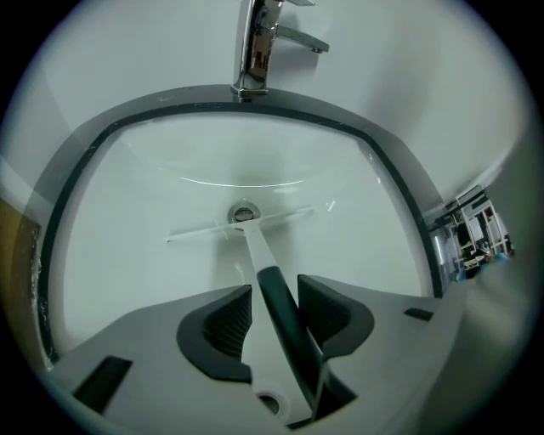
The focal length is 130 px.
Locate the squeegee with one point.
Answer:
[276,300]

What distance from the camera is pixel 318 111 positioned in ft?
0.558

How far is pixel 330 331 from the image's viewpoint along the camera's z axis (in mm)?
63

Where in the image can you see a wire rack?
(472, 234)

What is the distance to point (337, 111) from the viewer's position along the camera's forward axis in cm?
19.4

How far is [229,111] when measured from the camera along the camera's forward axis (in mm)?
139

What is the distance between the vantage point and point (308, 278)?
0.099 metres

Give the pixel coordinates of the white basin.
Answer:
(127, 212)

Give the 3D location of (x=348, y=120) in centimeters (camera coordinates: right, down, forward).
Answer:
(14.0, -18.3, 18.8)

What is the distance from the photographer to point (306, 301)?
9.5cm

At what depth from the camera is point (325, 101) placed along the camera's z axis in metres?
0.204

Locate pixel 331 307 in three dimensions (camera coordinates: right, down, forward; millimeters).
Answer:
(34, 54, 63)

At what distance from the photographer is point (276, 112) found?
15.3 cm
